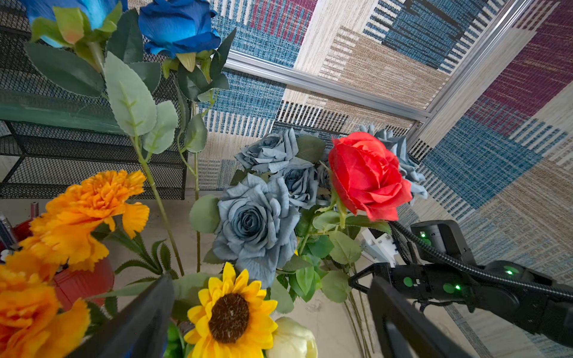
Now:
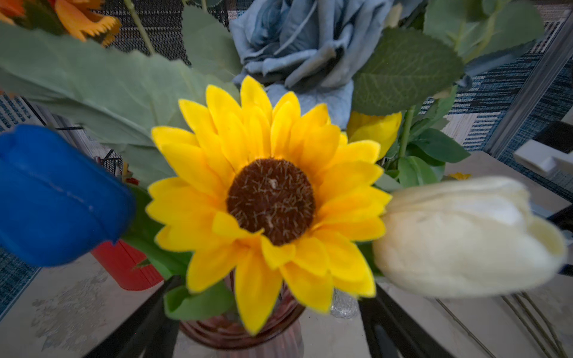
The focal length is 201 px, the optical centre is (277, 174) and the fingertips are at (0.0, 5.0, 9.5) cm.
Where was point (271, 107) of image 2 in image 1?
[235, 277]
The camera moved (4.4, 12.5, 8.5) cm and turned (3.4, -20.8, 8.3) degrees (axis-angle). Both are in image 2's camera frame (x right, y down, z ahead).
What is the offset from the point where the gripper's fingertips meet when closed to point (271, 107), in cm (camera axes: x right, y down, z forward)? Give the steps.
Same point in image 1: (235, 277)
Lens distortion: small, but non-square pixels can throw off triangulation
Estimated depth ≈ 8.4 cm
Right of the camera ≈ -0.3 cm
Down from the camera ≈ -2.6 cm
Offset = (right, down, depth) - fingertips = (-0.3, -2.6, 8.4) - (0.0, 5.0, 9.5) = (-0.3, -7.6, -1.1) cm
Would the fingertips close on that exact spot? no
